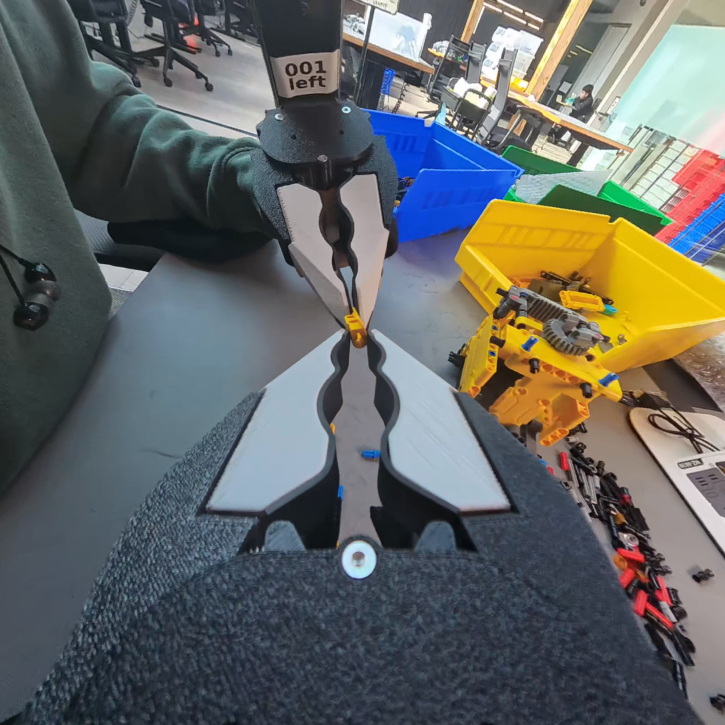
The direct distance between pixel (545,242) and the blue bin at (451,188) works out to 15.5 cm.
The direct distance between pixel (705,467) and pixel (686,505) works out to 5.3 cm.
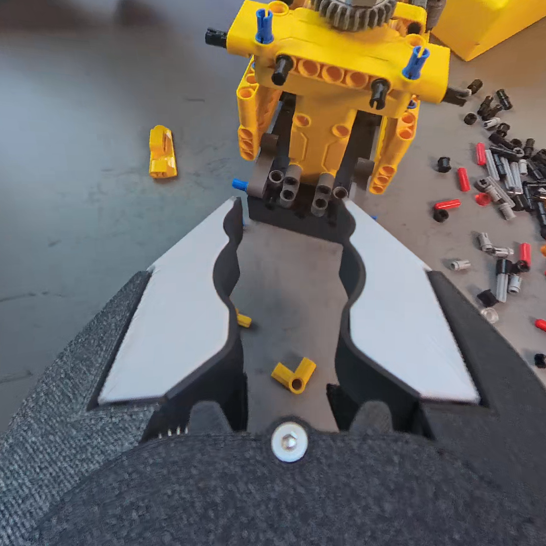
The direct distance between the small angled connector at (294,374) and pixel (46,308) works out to 12.5 cm.
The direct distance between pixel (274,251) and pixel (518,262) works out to 13.5 cm.
